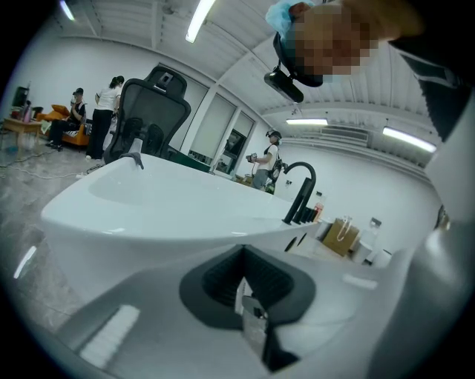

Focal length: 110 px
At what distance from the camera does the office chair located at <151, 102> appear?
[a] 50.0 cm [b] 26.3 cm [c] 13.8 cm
[a]
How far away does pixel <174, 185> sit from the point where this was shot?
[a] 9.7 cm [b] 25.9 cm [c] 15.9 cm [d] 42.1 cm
[d]
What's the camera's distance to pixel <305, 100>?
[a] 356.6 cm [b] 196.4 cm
[b]
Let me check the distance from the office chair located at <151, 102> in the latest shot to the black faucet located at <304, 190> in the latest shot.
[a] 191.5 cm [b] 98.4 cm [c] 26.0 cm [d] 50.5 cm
[b]
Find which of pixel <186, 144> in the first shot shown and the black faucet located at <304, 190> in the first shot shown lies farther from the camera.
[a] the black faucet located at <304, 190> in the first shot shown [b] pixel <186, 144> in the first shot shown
[b]
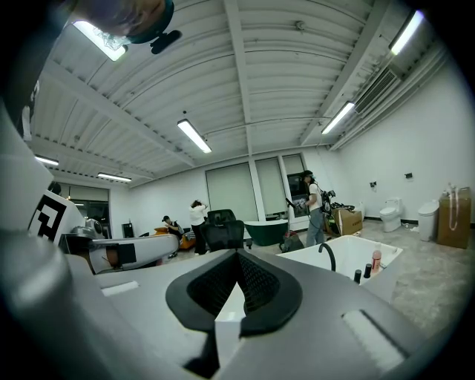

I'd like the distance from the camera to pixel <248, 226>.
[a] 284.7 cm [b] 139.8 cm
[a]
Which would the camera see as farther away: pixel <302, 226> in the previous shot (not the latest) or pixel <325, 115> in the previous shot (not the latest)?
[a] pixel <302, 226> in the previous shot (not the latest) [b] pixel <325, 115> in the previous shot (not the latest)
[b]
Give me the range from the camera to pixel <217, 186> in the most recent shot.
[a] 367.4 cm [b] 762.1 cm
[a]
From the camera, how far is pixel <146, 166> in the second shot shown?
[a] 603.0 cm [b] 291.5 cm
[b]
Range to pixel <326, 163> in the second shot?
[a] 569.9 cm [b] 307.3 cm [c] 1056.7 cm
[b]
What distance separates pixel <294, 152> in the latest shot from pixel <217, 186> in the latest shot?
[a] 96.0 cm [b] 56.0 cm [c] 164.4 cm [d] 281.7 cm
[d]
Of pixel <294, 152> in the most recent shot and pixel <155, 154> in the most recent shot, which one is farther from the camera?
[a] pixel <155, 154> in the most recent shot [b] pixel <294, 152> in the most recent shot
[b]
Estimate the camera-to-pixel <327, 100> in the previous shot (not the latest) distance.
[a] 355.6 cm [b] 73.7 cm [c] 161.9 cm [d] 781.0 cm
[c]
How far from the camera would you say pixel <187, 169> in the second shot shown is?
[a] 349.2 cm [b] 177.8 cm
[a]
